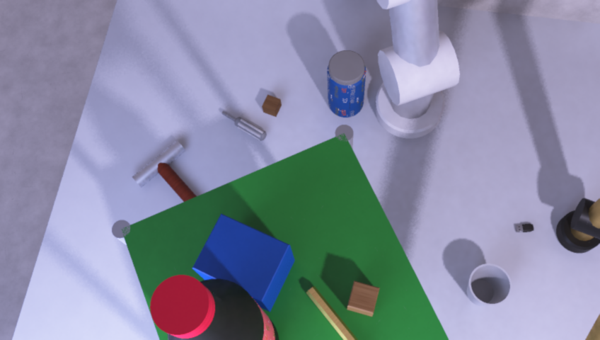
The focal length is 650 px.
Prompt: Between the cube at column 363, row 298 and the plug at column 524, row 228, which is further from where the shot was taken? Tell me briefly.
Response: The farther one is the plug.

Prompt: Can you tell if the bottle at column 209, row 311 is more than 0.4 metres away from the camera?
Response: no

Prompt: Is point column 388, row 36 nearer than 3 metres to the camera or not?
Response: yes

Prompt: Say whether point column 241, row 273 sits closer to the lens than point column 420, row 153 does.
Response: yes

